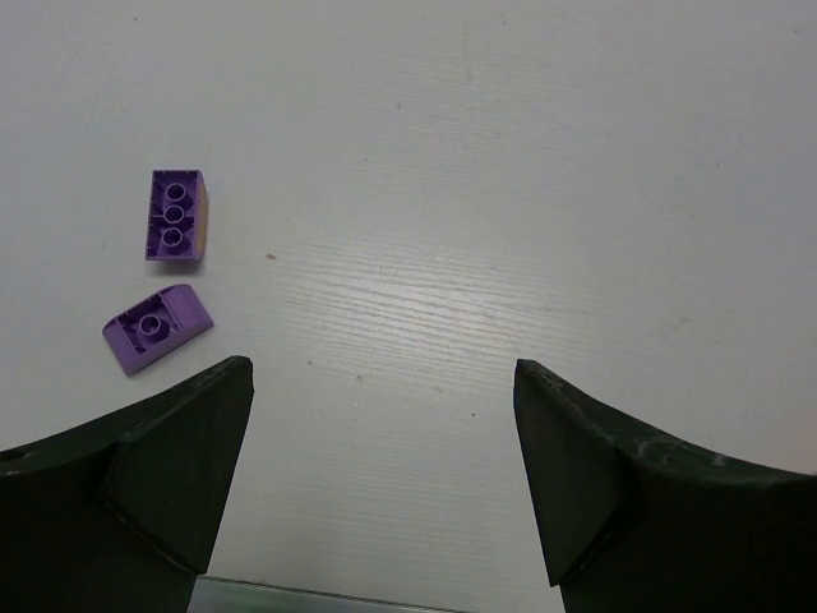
What is the distance that the fingertips are from the purple lego at pixel (169, 318)?
Roughly 22.3 centimetres.
